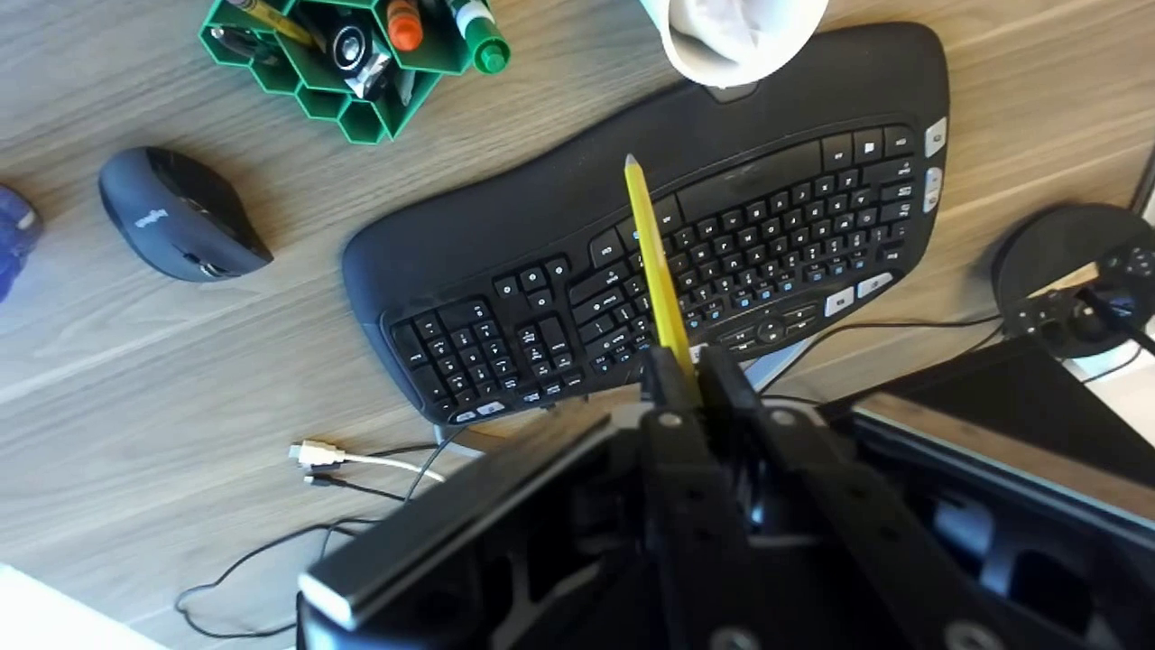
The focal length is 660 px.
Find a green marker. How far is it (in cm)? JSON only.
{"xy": [487, 43], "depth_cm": 29.7}
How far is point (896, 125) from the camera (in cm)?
48.1
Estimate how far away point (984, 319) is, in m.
0.73
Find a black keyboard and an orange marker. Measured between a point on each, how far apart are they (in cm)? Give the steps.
Black keyboard: at (494, 278), depth ≈ 48.7 cm
Orange marker: at (399, 34), depth ≈ 28.8 cm
Gap in the image plane ≈ 9.4 cm
Depth gap = 48.7 - 28.8 = 19.9 cm
Distance = √(gap in the image plane² + depth gap²) = √(9.4² + 19.9²) = 22.0 cm
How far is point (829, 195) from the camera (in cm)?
50.2
